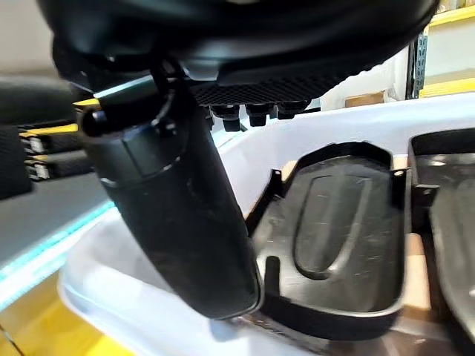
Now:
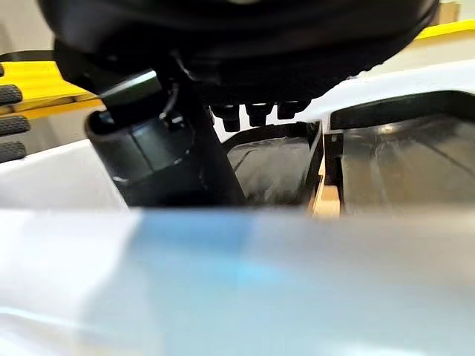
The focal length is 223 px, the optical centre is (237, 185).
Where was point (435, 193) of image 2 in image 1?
out of view
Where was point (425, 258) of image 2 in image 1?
out of view
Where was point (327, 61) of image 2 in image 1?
on the gripper
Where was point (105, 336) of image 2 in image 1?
out of view
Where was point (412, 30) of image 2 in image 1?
on the gripper
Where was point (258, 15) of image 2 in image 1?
on the gripper
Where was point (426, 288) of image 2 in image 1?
out of view
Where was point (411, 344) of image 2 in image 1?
out of view
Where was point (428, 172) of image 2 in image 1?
out of view
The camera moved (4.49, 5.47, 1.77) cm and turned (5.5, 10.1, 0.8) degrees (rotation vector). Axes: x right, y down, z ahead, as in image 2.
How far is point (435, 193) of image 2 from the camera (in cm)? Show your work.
In image 1: out of view, so can't triangulate
Estimated depth ≈ 13.0 cm
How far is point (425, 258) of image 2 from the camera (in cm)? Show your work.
In image 1: out of view, so can't triangulate
Estimated depth ≈ 4.4 cm
